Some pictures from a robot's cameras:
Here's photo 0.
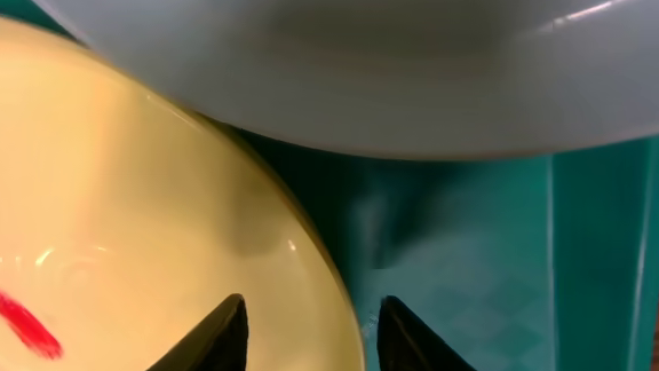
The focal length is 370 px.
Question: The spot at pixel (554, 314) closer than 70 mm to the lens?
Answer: No.

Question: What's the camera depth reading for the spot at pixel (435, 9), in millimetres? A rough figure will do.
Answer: About 78 mm.

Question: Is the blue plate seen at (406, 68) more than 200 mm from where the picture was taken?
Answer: No.

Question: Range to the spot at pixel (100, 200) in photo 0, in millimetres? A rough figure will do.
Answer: About 109 mm.

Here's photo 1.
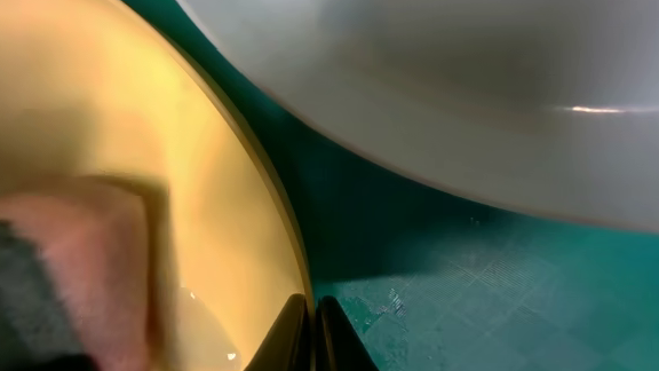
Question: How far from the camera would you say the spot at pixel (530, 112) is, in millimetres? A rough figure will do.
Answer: About 80 mm.

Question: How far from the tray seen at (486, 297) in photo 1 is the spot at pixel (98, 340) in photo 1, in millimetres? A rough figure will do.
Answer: About 104 mm.

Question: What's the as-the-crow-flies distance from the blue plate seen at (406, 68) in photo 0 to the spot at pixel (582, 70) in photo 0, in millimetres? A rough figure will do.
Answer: About 33 mm.

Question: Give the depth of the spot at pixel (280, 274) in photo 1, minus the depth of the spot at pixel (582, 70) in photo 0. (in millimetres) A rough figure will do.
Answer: 35 mm.

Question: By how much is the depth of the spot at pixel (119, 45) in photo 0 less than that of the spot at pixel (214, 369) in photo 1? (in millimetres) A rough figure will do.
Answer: 50 mm.

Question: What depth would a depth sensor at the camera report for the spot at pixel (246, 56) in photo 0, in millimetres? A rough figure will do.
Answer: About 82 mm.

